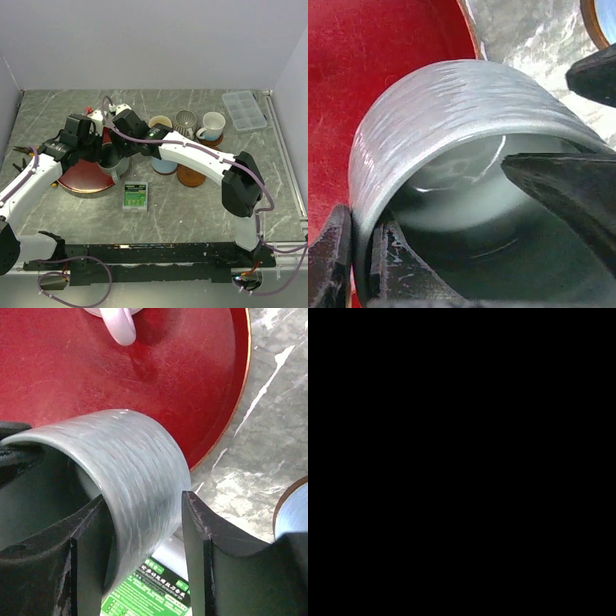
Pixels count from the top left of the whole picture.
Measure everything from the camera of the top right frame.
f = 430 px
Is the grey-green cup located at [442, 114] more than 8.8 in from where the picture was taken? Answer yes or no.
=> no
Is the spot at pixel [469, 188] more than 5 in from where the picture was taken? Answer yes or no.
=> yes
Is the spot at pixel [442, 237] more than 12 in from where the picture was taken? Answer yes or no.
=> no
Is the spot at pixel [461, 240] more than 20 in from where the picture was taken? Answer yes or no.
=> no
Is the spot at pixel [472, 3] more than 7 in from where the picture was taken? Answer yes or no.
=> yes
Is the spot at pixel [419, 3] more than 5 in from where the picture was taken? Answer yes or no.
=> yes
